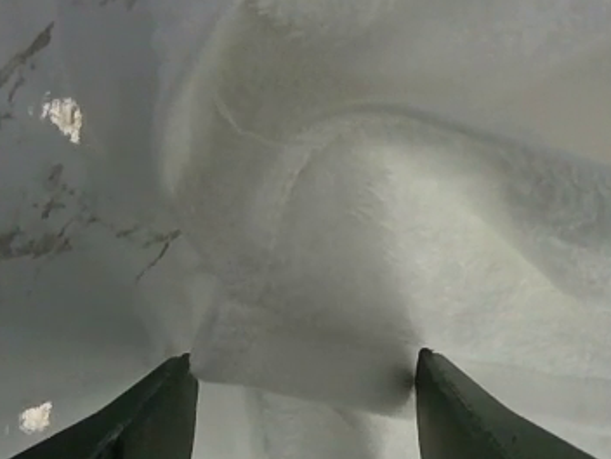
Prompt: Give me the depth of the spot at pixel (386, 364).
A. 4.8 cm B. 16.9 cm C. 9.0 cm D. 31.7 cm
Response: B

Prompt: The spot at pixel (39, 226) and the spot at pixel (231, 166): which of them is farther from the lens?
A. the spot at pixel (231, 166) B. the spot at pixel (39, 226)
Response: A

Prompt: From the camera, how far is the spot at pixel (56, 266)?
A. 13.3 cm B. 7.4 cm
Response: A

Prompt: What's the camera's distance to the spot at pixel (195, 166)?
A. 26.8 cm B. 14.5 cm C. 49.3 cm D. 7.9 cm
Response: B

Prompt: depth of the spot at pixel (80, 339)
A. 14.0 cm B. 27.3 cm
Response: A

